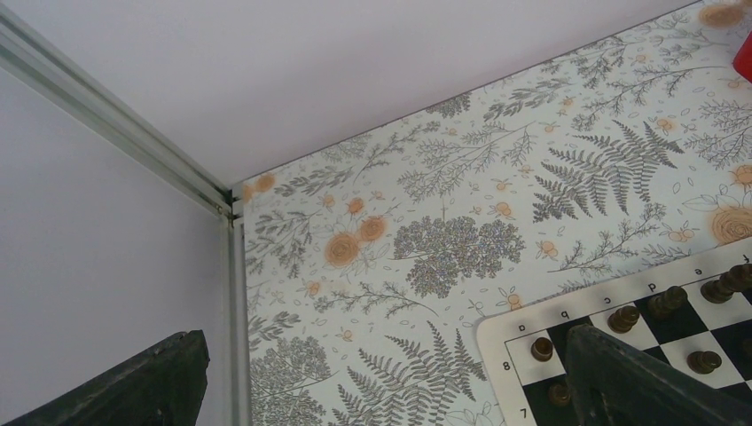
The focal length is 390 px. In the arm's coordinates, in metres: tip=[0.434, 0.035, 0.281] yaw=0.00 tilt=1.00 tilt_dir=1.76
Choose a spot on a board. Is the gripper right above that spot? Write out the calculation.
Board: at (706, 326)
Where the gripper would land: (477, 412)
Error right in the picture ≈ 0.182 m
Error up in the picture ≈ 0.055 m
Picture right, in the arm's axes = (cos(yaw), sin(yaw)) = (cos(0.00), sin(0.00)) = (1.000, 0.000)
Picture up, in the arm's axes = (-sin(yaw), cos(yaw)) = (0.000, 1.000)
Move = error right × picture right + error up × picture up = 0.182 × (1.000, 0.000) + 0.055 × (0.000, 1.000) = (0.182, 0.055) m
Target = tip + move = (0.434, 0.035) + (0.182, 0.055) = (0.616, 0.090) m
Distance to move = √(0.182² + 0.055²) = 0.190 m
Lined up (within 0.02 m)? 0.190 ≥ 0.02, so no
